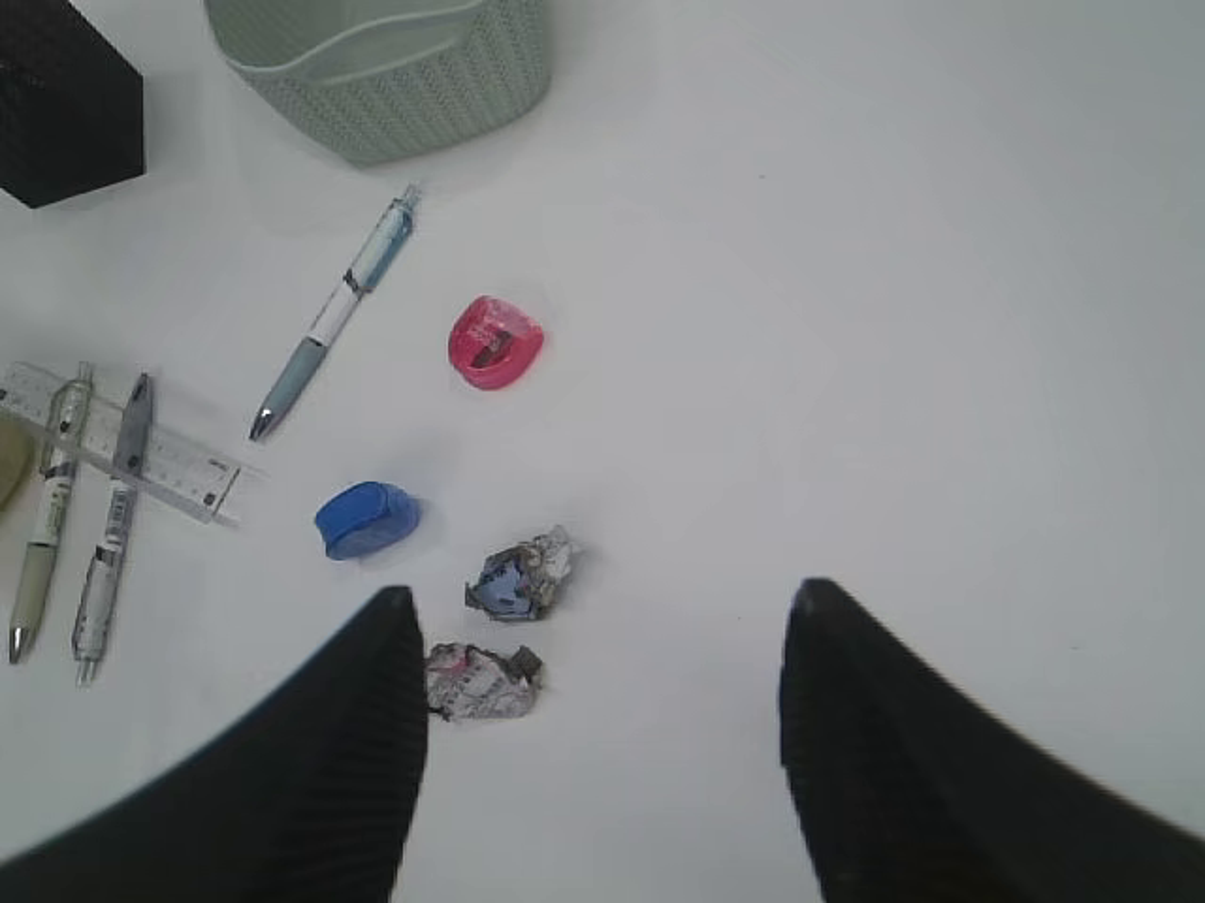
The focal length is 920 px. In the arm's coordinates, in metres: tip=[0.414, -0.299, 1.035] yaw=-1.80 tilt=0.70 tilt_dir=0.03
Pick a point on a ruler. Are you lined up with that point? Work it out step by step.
Ruler: at (185, 475)
Spot straight below the gripper: (725, 636)
Gap right in the picture ~ -0.256 m
Gap up in the picture ~ 0.081 m
Picture right, in the arm's axes = (cos(yaw), sin(yaw)) = (cos(-1.80), sin(-1.80)) = (-0.227, -0.974)
Picture up, in the arm's axes = (-sin(yaw), cos(yaw)) = (0.974, -0.227)
Move = gap right * picture right + gap up * picture up = -0.256 * (-0.227, -0.974) + 0.081 * (0.974, -0.227) = (0.137, 0.231) m
Goal = tip + move = (0.414, -0.299) + (0.137, 0.231) = (0.551, -0.068) m
Length of the move = sqrt(0.137**2 + 0.231**2) = 0.269 m
Lined up (within 0.02 m)? 0.269 >= 0.02, so no
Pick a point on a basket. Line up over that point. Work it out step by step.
Basket: at (386, 79)
Spot straight below the gripper: (725, 636)
Gap right in the picture ~ -0.136 m
Gap up in the picture ~ 0.244 m
Picture right, in the arm's axes = (cos(yaw), sin(yaw)) = (cos(-1.80), sin(-1.80)) = (-0.227, -0.974)
Picture up, in the arm's axes = (-sin(yaw), cos(yaw)) = (0.974, -0.227)
Move = gap right * picture right + gap up * picture up = -0.136 * (-0.227, -0.974) + 0.244 * (0.974, -0.227) = (0.269, 0.077) m
Goal = tip + move = (0.414, -0.299) + (0.269, 0.077) = (0.683, -0.222) m
Length of the move = sqrt(0.269**2 + 0.077**2) = 0.280 m
Lined up to begin with (within 0.02 m)? 0.280 >= 0.02, so no
